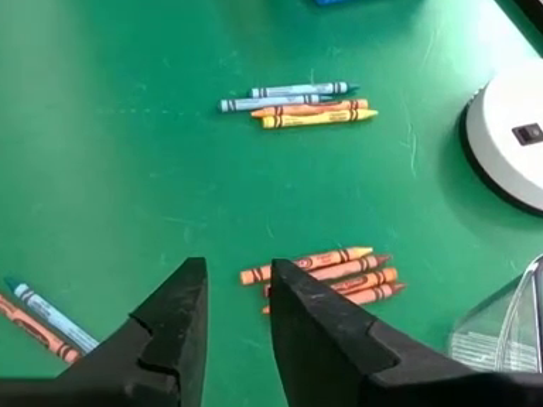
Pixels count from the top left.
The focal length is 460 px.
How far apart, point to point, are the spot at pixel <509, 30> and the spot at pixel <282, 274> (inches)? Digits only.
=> 17.3
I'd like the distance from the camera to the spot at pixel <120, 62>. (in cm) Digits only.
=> 36.3
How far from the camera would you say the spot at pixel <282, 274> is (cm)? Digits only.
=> 9.7
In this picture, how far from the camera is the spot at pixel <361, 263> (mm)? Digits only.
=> 318
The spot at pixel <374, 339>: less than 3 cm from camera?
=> no
